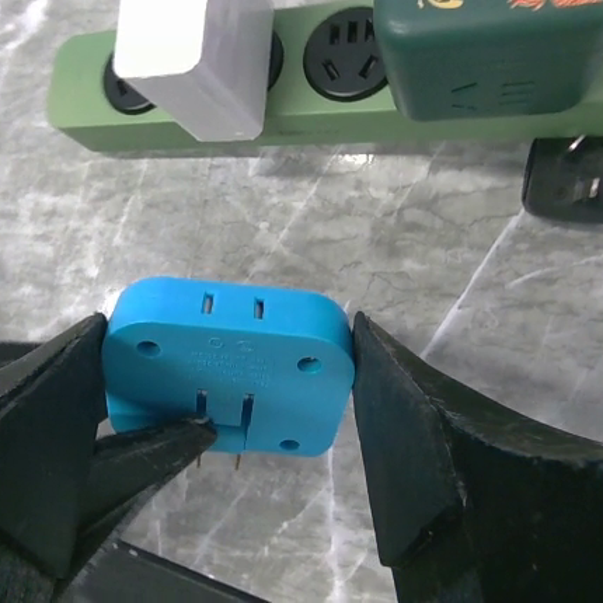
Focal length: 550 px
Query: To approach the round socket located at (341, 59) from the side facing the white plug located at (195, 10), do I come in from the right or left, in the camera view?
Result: left
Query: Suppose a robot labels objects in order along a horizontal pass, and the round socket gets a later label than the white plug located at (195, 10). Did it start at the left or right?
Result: left
